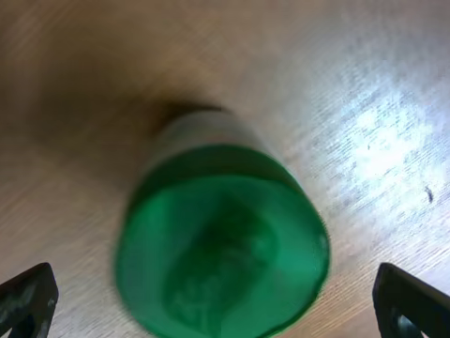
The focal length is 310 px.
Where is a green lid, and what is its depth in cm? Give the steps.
Position in the image: (224, 252)
Edges: (117, 253), (328, 253)
Size in the image = 328 − 117 = 211 px
Actual size ≈ 6.1 cm
Depth = focal length × actual size / size in the image = 310 × 6.1 / 211 = 9.0 cm
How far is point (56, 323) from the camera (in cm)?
8.6
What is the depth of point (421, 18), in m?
0.148
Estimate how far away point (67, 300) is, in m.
0.192
